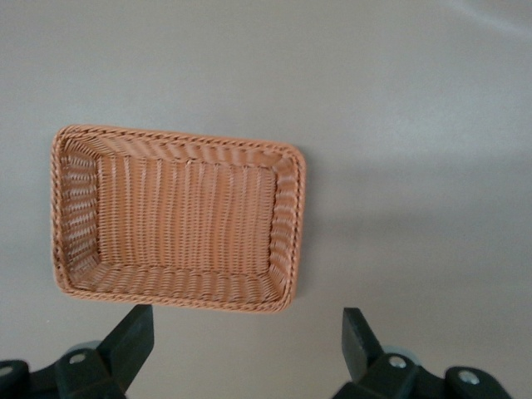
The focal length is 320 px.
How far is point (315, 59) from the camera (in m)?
0.482
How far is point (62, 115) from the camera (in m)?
0.480
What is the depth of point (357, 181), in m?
0.510
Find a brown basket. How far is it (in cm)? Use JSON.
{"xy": [179, 219], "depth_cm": 50.3}
